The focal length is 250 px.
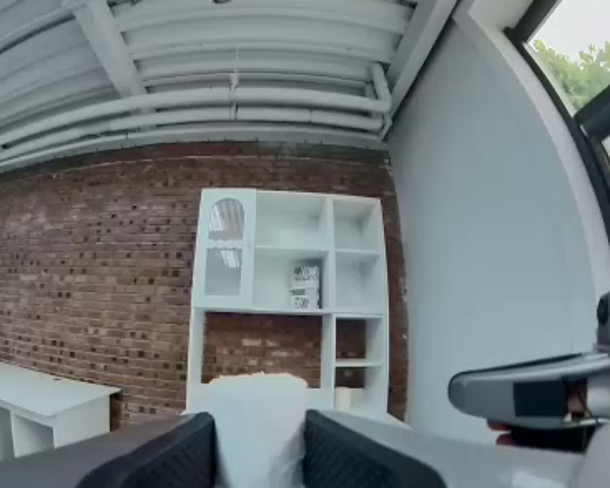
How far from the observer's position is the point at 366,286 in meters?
1.49

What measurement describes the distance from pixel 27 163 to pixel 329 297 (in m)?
2.86

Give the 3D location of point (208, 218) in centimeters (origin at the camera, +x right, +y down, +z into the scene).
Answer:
(-49.2, -14.4, 124.1)

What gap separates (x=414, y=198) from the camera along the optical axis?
1.67 metres

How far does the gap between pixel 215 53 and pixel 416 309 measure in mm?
2199

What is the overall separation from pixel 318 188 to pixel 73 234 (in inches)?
71.53

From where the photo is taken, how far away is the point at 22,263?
46.94 inches

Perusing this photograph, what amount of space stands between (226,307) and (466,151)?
55.98 inches

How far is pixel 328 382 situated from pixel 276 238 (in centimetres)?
86.8

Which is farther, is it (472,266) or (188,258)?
(188,258)

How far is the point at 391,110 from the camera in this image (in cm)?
169.8

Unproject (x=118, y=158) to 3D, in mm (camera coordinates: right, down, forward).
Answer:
(-1420, -741, 1625)

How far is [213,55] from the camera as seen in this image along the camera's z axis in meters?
1.55

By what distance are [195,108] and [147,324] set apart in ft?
4.91

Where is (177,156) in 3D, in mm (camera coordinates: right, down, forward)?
(-923, -686, 1700)

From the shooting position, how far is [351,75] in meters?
1.72

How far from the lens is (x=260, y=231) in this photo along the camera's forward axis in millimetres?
1516

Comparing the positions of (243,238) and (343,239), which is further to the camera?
(343,239)

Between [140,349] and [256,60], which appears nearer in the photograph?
[140,349]

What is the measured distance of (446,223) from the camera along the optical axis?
1366 millimetres

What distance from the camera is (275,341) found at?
1.40 metres
